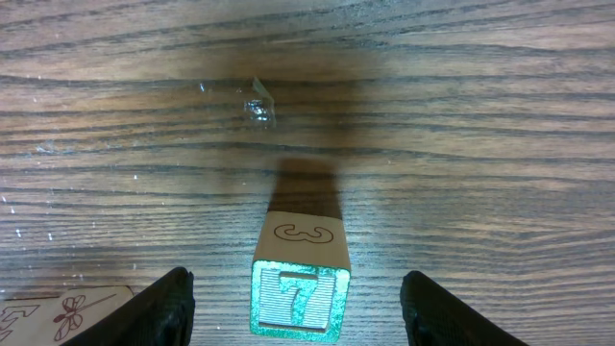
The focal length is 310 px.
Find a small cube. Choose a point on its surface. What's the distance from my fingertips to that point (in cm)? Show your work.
Where the fingertips would meet: pixel (304, 286), depth ≈ 9.5 cm
Small cube: pixel (302, 259), depth ≈ 9.2 cm
Forward = object depth - fingertip depth = 9.2 - 9.5 = -0.3 cm
Right of the fingertips ≈ -0.1 cm
Down from the fingertips ≈ -0.9 cm
Distance = sqrt(forward^2 + right^2 + down^2) = sqrt((-0.3)^2 + (-0.1)^2 + (-0.9)^2) = 1.0 cm
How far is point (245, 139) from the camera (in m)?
0.110
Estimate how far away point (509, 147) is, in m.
0.108
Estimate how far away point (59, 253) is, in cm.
12.9
